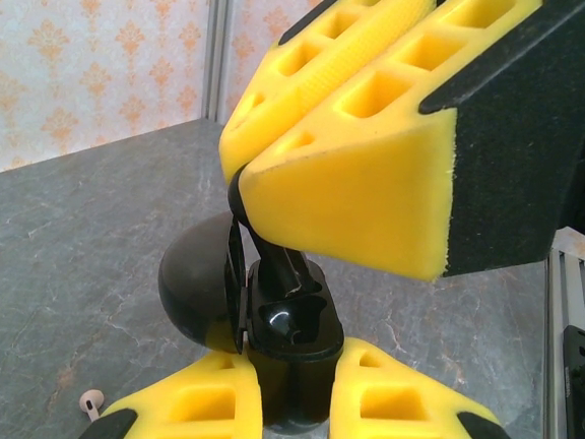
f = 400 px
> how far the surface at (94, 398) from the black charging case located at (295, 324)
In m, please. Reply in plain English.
Straight-line distance, the surface at (94, 398) to the black charging case located at (295, 324): 0.282 m.
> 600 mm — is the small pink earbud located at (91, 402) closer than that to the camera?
Yes
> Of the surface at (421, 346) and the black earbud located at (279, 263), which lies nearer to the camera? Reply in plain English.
The nearer to the camera, of the surface at (421, 346) and the black earbud located at (279, 263), is the black earbud located at (279, 263).
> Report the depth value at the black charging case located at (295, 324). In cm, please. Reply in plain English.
The z-distance from the camera to the black charging case located at (295, 324) is 8.7 cm.
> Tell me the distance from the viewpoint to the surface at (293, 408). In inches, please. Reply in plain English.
The surface at (293, 408) lies at roughly 3.2 in from the camera.
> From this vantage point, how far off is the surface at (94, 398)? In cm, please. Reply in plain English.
Measured from the camera, the surface at (94, 398) is 29.8 cm away.
